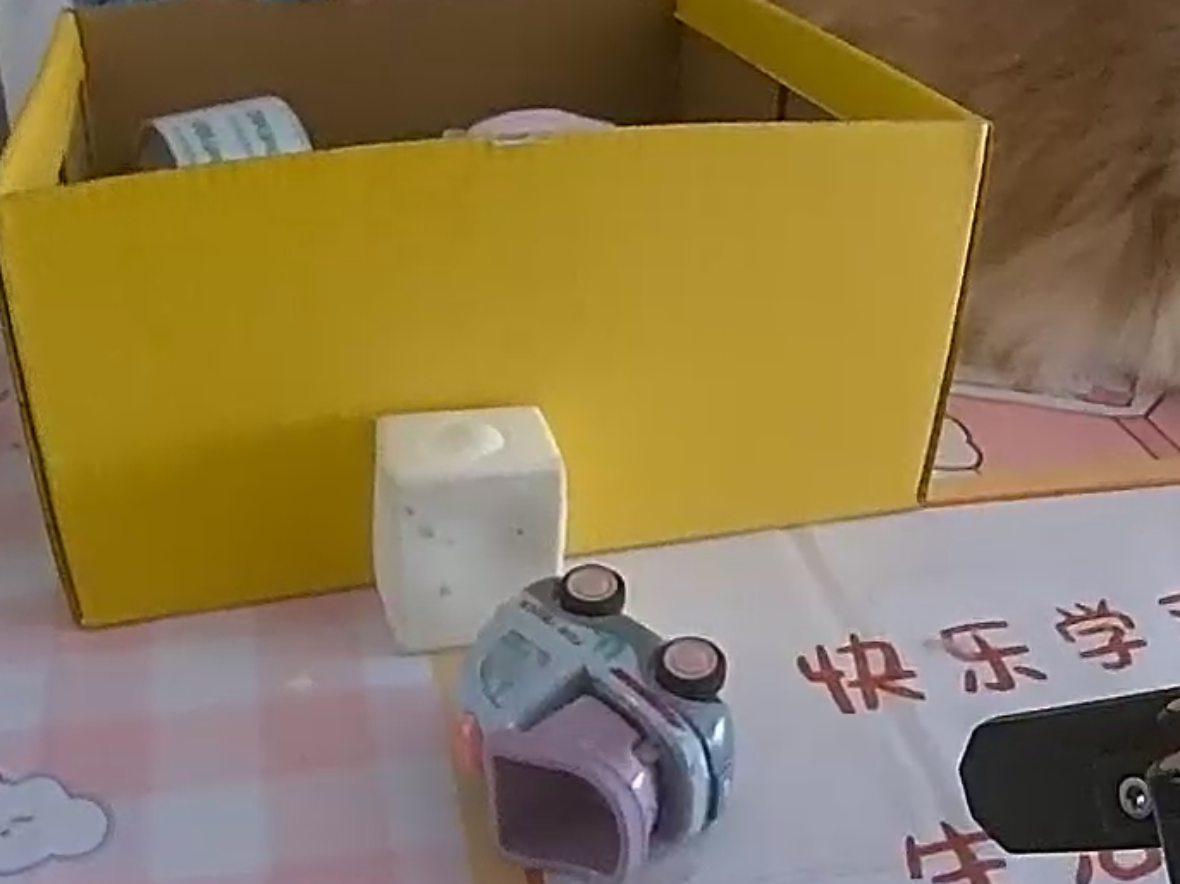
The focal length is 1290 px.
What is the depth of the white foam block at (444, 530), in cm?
29.3
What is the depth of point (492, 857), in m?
0.26
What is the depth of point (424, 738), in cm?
29.0
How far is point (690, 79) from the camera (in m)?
0.45
